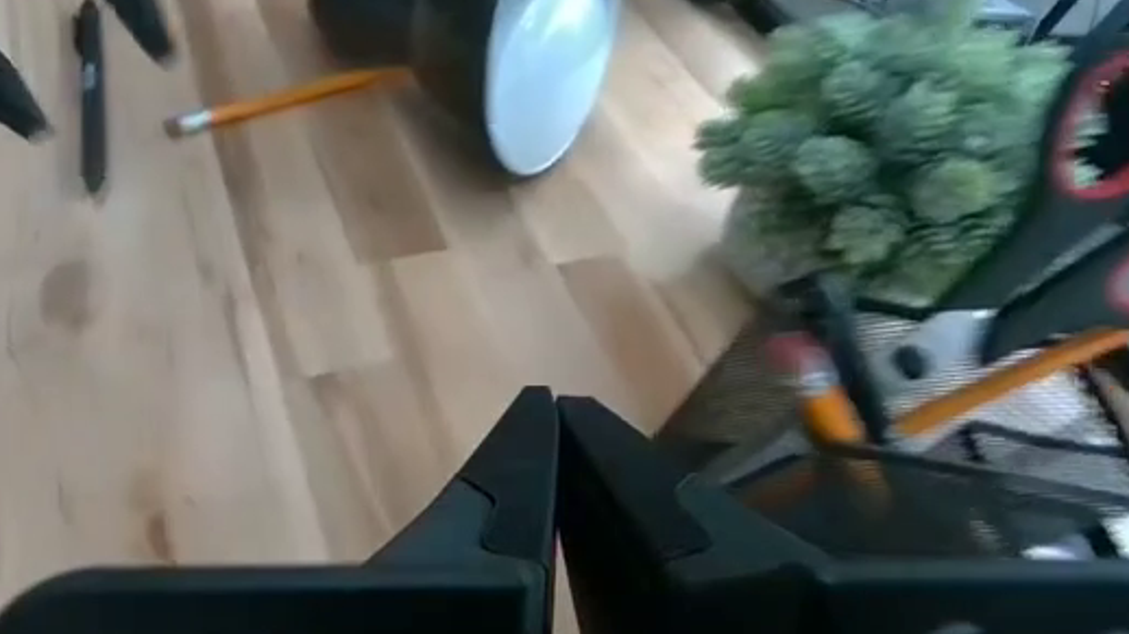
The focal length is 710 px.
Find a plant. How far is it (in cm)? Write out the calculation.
Pixel: (877, 144)
Endpoints: (791, 258), (973, 24)
Apparent size = sqrt((973 - 791)**2 + (258 - 24)**2) = 296 px
Real size ~ 11.0 cm
Distance from the camera = focal length * real size / apparent size = 710 * 11.0 / 296 = 26.4 cm
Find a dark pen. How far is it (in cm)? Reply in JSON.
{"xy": [86, 18], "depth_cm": 35.8}
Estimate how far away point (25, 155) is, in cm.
29.9
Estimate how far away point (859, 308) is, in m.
0.21
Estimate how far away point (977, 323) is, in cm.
20.7
